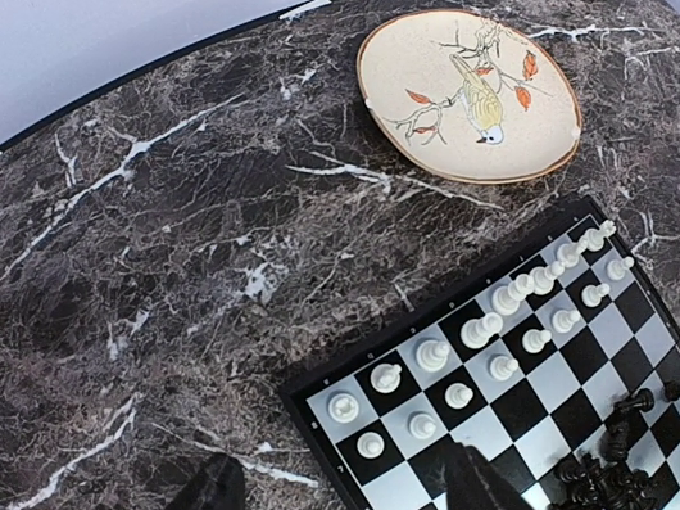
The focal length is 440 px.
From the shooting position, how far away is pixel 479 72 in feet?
1.202

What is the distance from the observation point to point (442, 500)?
239 millimetres

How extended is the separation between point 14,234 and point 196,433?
23.6 centimetres

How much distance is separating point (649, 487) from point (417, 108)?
351 mm

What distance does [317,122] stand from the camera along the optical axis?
35.3 centimetres

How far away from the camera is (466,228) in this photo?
1.057 ft

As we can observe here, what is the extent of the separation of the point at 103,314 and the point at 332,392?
0.177m

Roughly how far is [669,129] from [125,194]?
0.539 m

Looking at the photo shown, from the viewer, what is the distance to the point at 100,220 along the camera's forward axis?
1.042ft

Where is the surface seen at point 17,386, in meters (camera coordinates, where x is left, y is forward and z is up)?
(0.249, 0.267, -0.104)

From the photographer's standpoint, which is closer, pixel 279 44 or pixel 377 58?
pixel 377 58

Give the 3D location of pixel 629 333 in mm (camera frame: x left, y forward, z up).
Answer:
(-215, 276, -60)

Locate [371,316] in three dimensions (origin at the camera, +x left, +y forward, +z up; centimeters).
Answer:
(-2.1, 29.7, -4.2)

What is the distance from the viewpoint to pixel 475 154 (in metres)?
0.332

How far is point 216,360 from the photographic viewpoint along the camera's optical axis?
0.284 metres

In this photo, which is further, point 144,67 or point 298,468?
point 144,67

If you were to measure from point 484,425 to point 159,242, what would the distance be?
0.261m

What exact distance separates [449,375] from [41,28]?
1.431 ft

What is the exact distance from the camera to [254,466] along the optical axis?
26.0cm

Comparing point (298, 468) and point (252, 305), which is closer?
point (298, 468)

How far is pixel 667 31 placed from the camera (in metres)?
0.437
